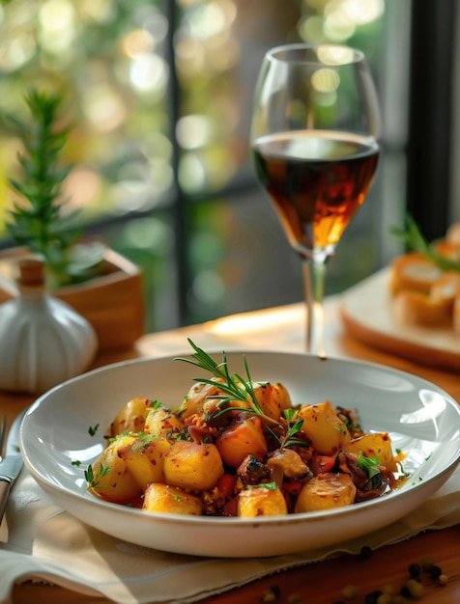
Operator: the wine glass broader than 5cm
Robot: Yes
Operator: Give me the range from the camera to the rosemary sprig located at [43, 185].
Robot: ~94.8cm
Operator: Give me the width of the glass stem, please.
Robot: ~1.0cm
